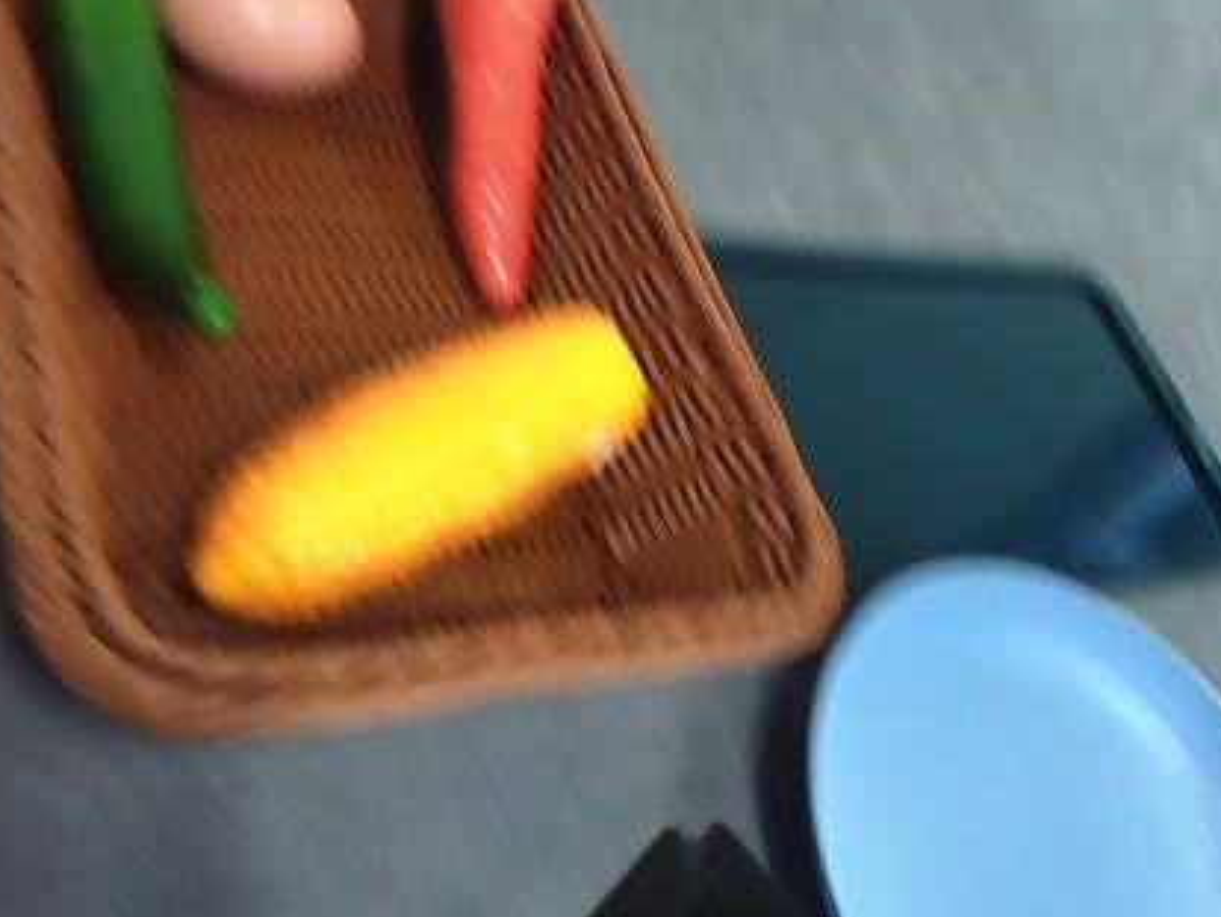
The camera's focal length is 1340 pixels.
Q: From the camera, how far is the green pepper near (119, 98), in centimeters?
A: Its depth is about 35.1cm.
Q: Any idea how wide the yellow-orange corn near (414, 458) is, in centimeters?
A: Around 4.9cm, I'd say.
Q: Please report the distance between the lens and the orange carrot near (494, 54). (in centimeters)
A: I'd say 41.0cm.
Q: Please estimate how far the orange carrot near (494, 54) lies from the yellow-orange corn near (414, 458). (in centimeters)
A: They're about 15.9cm apart.
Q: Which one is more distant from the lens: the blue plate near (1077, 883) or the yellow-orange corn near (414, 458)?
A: Farther: the blue plate
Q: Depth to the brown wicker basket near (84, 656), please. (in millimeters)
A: Roughly 244mm from the viewpoint.
